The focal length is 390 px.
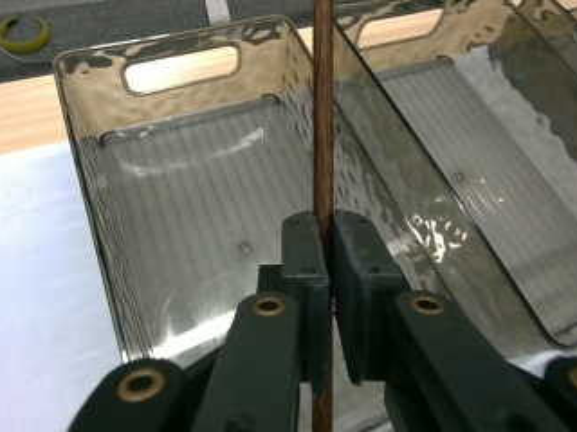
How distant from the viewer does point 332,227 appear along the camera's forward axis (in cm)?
10.1

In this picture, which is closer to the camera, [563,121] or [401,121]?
[401,121]

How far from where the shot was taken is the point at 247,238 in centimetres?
27.4

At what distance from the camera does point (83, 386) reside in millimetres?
220

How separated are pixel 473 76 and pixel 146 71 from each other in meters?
0.290

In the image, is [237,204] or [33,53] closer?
[237,204]

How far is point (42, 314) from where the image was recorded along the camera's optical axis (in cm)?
23.6

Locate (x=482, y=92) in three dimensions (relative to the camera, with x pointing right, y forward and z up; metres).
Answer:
(0.180, 0.360, 0.115)

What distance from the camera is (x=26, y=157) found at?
11.27 inches

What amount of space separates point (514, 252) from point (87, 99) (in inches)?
12.95

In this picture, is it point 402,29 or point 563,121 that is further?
point 402,29

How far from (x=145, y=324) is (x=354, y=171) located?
0.525ft

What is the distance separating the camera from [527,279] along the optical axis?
0.282 meters

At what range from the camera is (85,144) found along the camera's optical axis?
0.791 ft

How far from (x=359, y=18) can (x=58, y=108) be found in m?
0.259

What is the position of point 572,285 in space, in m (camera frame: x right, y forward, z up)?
(0.209, 0.284, -0.051)

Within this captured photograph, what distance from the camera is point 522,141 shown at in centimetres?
33.7

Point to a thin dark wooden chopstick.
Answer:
(323, 135)
